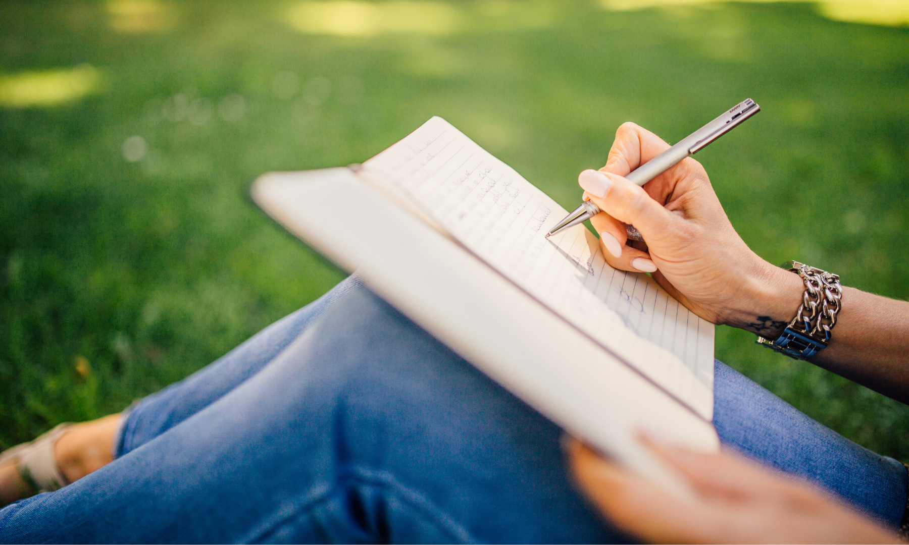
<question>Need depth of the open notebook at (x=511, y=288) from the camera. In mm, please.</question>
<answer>Estimated at 210 millimetres.</answer>
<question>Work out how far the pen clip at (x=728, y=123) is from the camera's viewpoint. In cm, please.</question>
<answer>It's 28.9 centimetres away.</answer>
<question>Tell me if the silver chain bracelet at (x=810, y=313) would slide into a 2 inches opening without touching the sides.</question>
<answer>yes</answer>
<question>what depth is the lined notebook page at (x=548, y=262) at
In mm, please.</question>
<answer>244 millimetres, roughly.</answer>
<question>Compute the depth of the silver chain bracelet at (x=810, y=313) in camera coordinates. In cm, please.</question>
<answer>Depth: 28.0 centimetres.</answer>
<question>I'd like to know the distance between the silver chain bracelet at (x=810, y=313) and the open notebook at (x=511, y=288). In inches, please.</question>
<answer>6.8 inches or so.</answer>
